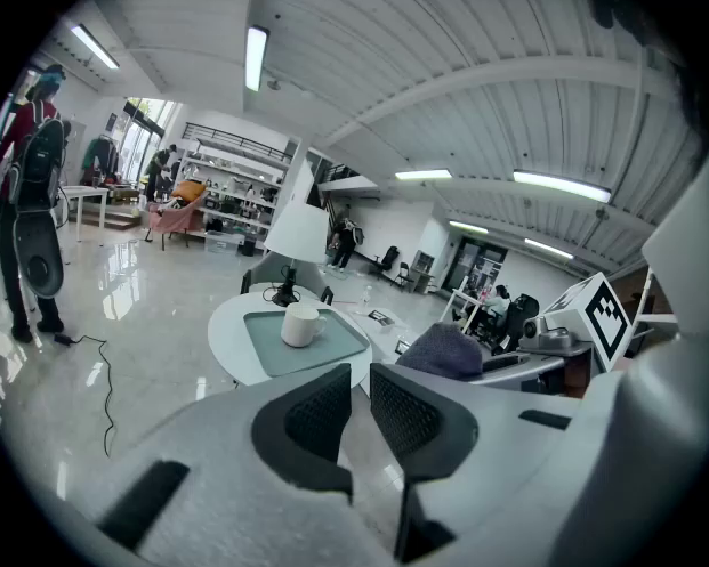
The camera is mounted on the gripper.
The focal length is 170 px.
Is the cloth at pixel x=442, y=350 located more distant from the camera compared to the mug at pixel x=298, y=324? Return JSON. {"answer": false}
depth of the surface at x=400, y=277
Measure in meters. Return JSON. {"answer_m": 4.942}
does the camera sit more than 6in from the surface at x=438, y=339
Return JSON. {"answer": false}
